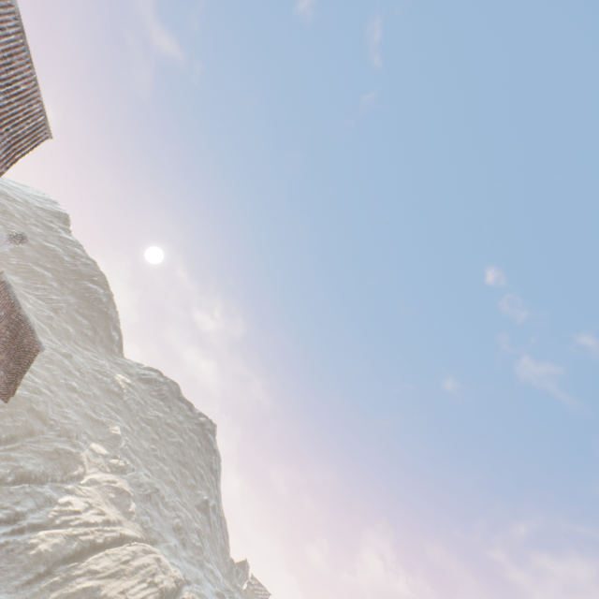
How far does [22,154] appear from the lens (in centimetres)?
1225

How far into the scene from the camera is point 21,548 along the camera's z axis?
94.1 ft

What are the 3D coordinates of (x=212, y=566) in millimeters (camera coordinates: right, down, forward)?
(-18825, 58104, 65125)

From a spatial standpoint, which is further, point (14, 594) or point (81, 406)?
point (81, 406)

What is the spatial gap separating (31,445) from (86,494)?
10194mm

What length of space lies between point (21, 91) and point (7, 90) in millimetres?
736

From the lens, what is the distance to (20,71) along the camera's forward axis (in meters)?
11.2

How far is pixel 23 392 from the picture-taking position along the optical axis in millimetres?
46219

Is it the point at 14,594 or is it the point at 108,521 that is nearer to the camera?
the point at 14,594

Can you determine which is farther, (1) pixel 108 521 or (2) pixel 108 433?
(2) pixel 108 433

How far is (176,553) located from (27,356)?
5112 cm

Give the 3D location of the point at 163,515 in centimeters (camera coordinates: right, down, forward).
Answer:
(-2659, 4212, 5847)

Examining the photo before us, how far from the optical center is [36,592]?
27.0 meters

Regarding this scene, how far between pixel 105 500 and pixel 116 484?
6.21 m

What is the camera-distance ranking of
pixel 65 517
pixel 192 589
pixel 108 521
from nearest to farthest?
pixel 65 517
pixel 108 521
pixel 192 589

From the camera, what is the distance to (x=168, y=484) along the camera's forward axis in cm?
7294

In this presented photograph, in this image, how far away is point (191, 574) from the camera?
165 feet

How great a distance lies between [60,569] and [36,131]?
1626 inches

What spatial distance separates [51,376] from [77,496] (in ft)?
95.8

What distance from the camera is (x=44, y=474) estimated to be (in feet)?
127

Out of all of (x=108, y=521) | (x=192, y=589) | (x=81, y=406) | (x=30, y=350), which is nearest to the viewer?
(x=30, y=350)

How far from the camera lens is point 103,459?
2154 inches

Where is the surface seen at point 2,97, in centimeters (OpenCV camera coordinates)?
(-1064, -722, 1072)
